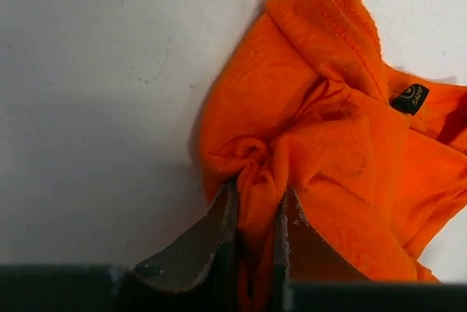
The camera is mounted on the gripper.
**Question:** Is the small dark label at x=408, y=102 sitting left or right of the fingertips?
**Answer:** Right

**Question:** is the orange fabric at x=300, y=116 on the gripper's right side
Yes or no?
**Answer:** Yes

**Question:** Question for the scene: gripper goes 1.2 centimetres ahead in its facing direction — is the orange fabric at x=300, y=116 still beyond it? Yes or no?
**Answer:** Yes

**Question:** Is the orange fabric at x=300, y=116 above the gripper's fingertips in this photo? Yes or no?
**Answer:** Yes

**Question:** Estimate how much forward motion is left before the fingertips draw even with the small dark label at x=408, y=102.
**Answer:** 6.4 centimetres

